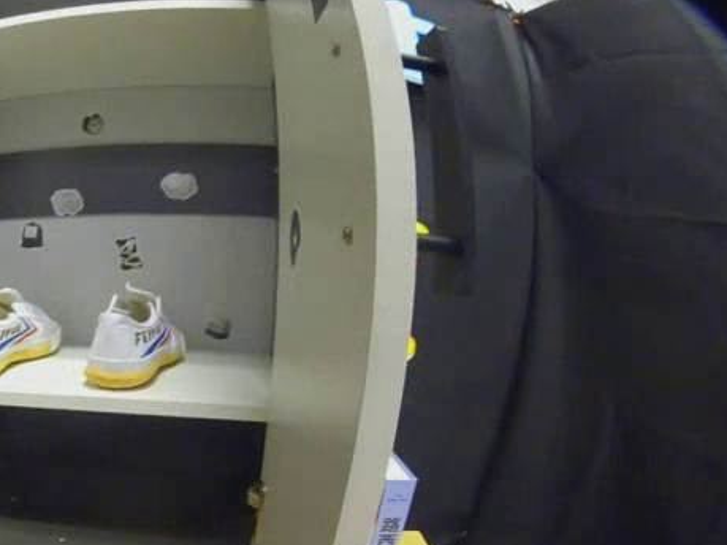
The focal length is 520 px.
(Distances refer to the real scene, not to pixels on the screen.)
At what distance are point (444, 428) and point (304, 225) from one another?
2.664 feet

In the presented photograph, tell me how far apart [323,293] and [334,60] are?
0.13 metres

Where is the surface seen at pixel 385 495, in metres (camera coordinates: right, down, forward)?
(0.038, 0.252, 0.489)

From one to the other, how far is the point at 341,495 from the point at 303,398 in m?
0.11

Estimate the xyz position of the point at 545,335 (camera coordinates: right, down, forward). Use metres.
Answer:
(0.381, 0.109, 0.988)

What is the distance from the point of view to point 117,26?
1.529 feet

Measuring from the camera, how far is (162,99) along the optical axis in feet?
2.14

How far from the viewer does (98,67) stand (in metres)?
0.56

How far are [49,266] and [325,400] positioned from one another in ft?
1.84

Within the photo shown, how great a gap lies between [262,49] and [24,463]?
723 mm

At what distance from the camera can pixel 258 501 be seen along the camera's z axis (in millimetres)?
381

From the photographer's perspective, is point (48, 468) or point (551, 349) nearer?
point (48, 468)

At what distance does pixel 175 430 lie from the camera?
2.102 ft

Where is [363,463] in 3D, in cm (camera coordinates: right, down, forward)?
(0.3, 7.7, 17.7)

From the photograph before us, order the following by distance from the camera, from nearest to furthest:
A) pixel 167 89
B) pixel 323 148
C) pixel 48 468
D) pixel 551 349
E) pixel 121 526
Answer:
pixel 323 148, pixel 121 526, pixel 48 468, pixel 167 89, pixel 551 349

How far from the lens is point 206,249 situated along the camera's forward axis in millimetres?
660

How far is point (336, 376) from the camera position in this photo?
215mm

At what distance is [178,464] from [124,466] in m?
0.08

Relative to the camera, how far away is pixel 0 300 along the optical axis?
0.44 meters

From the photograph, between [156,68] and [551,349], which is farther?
[551,349]

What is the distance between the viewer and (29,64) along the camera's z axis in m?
0.51

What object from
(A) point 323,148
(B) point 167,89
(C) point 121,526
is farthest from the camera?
(B) point 167,89

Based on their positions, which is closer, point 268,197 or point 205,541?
point 205,541
